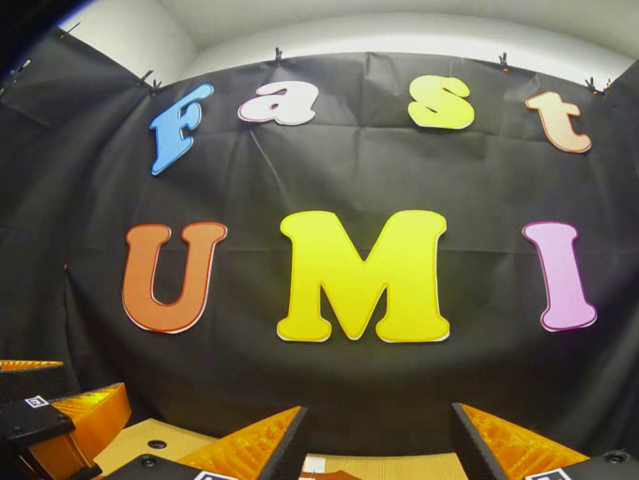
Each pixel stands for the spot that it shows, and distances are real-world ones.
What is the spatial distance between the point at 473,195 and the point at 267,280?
522 mm

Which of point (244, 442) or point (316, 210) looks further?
point (316, 210)

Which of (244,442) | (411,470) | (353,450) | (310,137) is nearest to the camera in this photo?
(244,442)

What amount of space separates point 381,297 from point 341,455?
1.521 feet

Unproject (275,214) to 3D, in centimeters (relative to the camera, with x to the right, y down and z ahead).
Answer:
(-10.3, -6.7, 68.9)

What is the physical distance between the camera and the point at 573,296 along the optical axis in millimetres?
494

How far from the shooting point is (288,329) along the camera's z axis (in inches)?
23.65

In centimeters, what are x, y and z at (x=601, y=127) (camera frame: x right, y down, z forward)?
(91.8, -50.7, 61.6)

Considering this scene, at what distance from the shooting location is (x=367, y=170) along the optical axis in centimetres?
70.6

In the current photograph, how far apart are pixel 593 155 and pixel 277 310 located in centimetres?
103.2

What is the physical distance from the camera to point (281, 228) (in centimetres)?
67.4

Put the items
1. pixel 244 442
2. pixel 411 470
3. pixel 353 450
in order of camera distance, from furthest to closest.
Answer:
pixel 353 450 → pixel 411 470 → pixel 244 442

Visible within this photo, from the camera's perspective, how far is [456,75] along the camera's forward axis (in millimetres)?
794

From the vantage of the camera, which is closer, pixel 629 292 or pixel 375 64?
pixel 629 292

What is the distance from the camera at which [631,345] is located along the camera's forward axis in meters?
0.410

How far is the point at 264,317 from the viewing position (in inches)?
24.30

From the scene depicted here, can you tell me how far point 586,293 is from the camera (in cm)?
48.7

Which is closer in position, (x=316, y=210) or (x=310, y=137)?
(x=316, y=210)

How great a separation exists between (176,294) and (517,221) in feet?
2.755

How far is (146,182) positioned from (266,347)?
65.6 cm

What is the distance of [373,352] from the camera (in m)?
0.555

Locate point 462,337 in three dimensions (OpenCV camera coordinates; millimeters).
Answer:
(285, 223, 526)

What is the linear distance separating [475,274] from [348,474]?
56.3 cm
